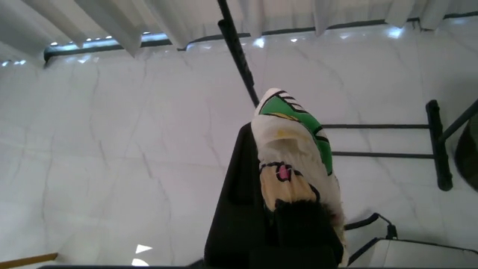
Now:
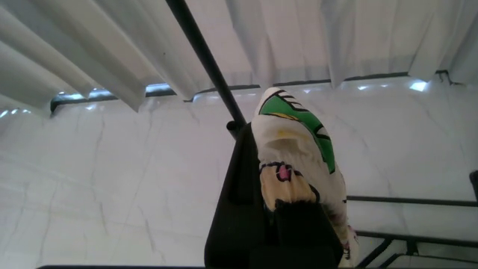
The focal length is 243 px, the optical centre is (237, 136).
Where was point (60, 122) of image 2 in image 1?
[54, 72]
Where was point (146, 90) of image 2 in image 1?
[142, 39]
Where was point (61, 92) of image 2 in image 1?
[53, 43]
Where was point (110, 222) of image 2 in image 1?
[109, 157]
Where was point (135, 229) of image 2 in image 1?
[134, 161]
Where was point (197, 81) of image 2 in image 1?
[191, 30]
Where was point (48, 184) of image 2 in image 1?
[47, 128]
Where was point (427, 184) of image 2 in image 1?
[391, 113]
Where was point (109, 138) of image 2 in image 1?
[105, 85]
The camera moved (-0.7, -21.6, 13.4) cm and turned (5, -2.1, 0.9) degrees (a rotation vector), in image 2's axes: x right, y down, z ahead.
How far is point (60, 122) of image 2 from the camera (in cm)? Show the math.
Match in image 1: (54, 72)
Lens distortion: small
With the camera's turn undone = (54, 72) rotated by (-5, 2.1, -0.9) degrees = (70, 98)
Disparity in y = 98 − 122 = -24 px
Pixels from centre = 98 − 136 = -38 px
Depth = (focal length × move down − pixels from centre × move ahead) ÷ disparity = (243 × (-21.6) − (-38) × 13.4) ÷ (-24) = (-5248.8 − (-509.2)) ÷ (-24) = -4739.6 ÷ (-24) = 197.5 cm
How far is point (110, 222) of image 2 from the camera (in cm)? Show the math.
Match in image 1: (109, 157)
Lens distortion: small
With the camera's turn undone = (109, 157) rotated by (-5, 2.1, -0.9) degrees = (119, 180)
Disparity in y = 180 − 222 = -42 px
Pixels from centre = 180 − 136 = 44 px
Depth = (focal length × move down − pixels from centre × move ahead) ÷ disparity = (243 × (-21.6) − 44 × 13.4) ÷ (-42) = (-5248.8 − 589.6) ÷ (-42) = -5838.4 ÷ (-42) = 139.0 cm
